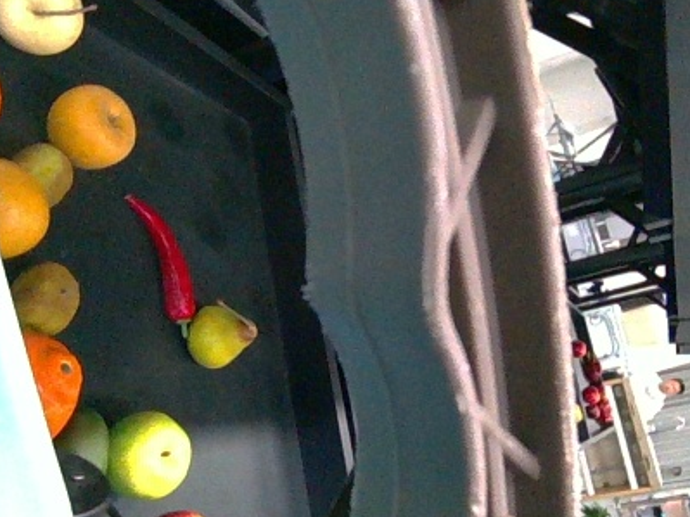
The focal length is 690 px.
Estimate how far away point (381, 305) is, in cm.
6.3
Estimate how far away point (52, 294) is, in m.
0.58
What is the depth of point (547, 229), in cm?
6.3
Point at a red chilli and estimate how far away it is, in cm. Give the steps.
Location: (165, 260)
Edge pixels: (146, 201), (187, 320)
Size in pixels = √((187 − 146)² + (320 − 201)²) = 126 px
Real size ≈ 14.2 cm
Distance from the camera = focal length × real size / size in pixels = 690 × 14.2 / 126 = 77.8 cm
